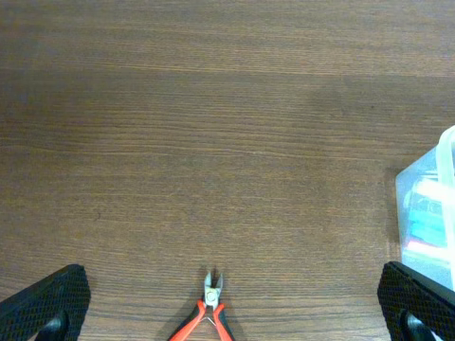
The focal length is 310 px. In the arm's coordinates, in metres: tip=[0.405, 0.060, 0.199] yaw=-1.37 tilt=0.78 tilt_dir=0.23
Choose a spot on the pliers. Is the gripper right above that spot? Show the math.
Pliers: at (210, 297)
Where the gripper would land: (240, 275)
Gap right in the image: about -0.026 m
Gap up in the image: about -0.019 m
Image right, in the arm's axes = (cos(yaw), sin(yaw)) = (cos(-1.37), sin(-1.37)) = (0.199, -0.980)
Image up, in the arm's axes = (-sin(yaw), cos(yaw)) = (0.980, 0.199)
Move = gap right * image right + gap up * image up = -0.026 * (0.199, -0.980) + (-0.019) * (0.980, 0.199) = (-0.024, 0.022) m
New position = tip + move = (0.405, 0.060) + (-0.024, 0.022) = (0.381, 0.082) m
Distance to move = sqrt((-0.024)^2 + 0.022^2) = 0.033 m
Lined up (within 0.02 m)? 0.033 >= 0.02, so no
